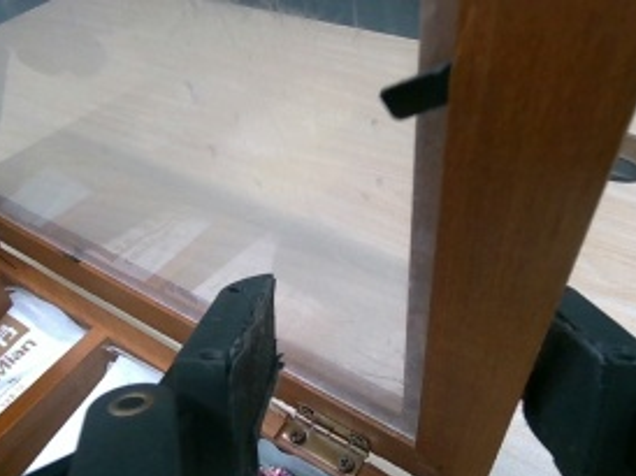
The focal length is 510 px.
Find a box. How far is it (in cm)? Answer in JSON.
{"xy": [353, 198], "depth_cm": 7.3}
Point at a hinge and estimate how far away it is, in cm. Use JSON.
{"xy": [316, 437], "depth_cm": 14.2}
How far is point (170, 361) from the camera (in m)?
0.159
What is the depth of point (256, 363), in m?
0.085
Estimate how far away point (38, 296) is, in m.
0.184
